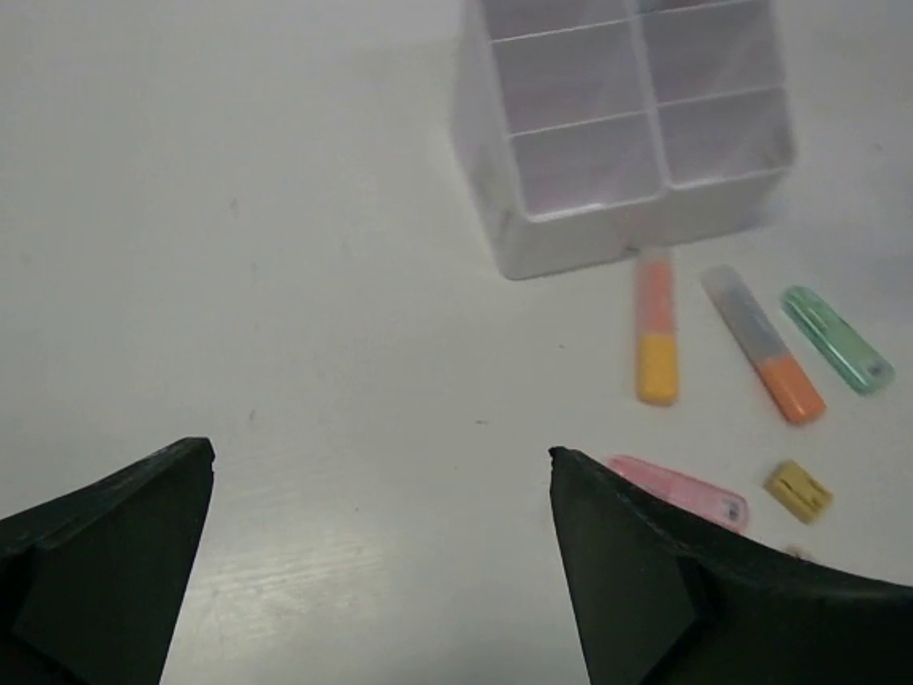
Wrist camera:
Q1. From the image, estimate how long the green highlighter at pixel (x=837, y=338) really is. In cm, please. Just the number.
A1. 8.8

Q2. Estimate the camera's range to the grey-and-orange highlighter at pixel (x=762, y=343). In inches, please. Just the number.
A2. 16.1

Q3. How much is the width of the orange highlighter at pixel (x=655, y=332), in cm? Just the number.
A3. 2.6

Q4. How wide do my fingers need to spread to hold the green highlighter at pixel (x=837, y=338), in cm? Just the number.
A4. 2.8

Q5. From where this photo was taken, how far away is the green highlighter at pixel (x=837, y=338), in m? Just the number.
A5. 0.417

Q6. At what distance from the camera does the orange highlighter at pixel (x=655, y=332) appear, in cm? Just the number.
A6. 40.7

